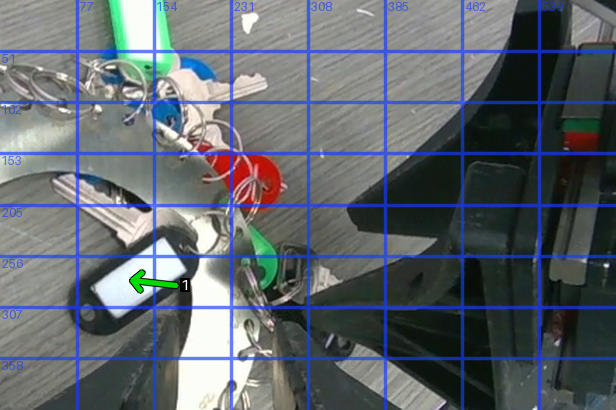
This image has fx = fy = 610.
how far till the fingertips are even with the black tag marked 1 about 4.4 cm
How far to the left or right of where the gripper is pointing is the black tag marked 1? left by 3.1 cm
